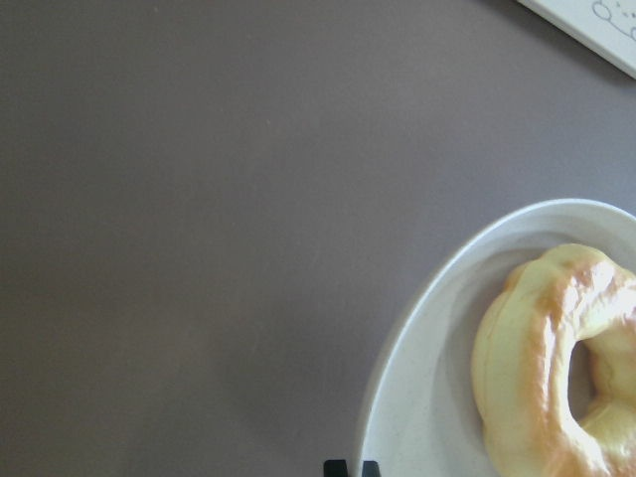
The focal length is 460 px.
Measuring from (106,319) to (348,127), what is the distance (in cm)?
16.5

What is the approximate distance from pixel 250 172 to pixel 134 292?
8.5 cm

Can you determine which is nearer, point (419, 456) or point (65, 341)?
point (419, 456)

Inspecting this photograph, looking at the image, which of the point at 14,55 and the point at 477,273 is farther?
the point at 14,55

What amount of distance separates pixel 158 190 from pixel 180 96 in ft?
0.165

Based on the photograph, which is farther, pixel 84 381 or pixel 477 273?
pixel 84 381

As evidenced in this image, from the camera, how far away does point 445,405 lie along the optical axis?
0.184 m

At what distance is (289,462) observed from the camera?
246mm

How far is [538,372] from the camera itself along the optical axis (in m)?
0.174

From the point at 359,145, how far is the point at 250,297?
4.27 inches

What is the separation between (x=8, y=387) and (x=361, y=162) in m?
0.209

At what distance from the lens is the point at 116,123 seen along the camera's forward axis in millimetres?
228

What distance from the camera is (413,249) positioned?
0.280 metres

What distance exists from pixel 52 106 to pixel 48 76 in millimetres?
15

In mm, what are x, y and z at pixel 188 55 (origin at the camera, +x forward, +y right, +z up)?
(242, -68, 98)

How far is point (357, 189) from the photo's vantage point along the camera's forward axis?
27.0cm

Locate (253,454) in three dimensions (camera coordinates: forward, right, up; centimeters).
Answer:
(24.0, -3.4, -11.1)

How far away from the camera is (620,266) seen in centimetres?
19.5

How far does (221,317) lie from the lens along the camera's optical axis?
0.239 metres

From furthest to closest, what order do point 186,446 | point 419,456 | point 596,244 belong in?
point 186,446, point 596,244, point 419,456

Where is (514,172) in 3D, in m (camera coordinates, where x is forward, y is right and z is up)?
(0.309, 0.131, 0.046)

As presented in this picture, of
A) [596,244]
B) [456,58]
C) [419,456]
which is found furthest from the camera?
[456,58]

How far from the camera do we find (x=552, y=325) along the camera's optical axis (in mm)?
178
